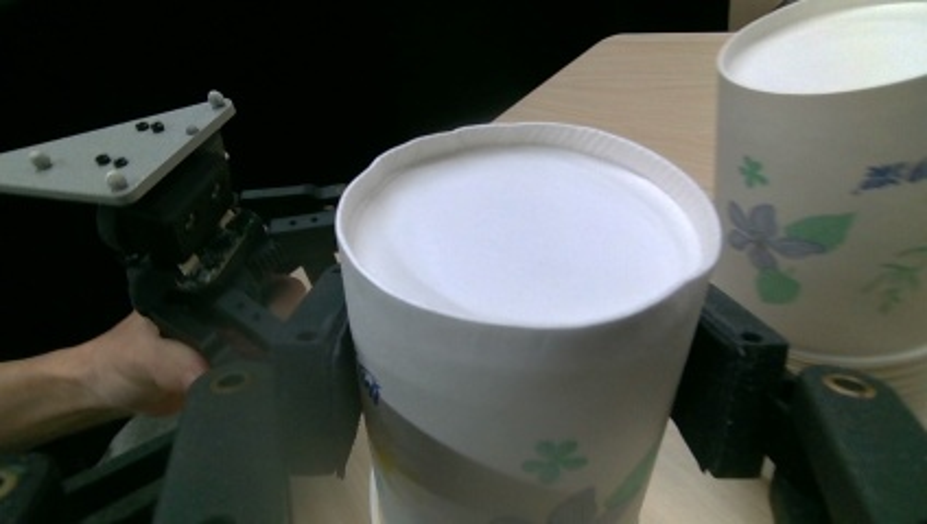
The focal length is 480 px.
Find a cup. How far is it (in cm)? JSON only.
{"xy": [530, 234], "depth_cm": 7.0}
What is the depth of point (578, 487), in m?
0.068
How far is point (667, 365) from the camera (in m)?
0.065
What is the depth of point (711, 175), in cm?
35.5
